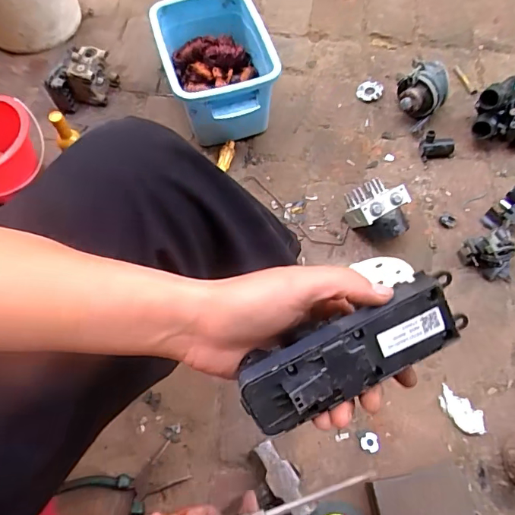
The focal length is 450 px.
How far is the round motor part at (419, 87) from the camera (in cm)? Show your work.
Edges: (421, 60), (421, 120)
Actual span ≈ 11.6 cm
Apparent span = 120 − 60 = 60 px
Depth = focal length × actual span ÷ apparent span = 450 × 11.6 ÷ 60 = 87.0 cm
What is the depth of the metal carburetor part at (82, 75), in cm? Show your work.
Edges: (44, 81), (120, 81)
Actual span ≈ 15.7 cm
Apparent span = 120 − 44 = 76 px
Depth = focal length × actual span ÷ apparent span = 450 × 15.7 ÷ 76 = 93.0 cm
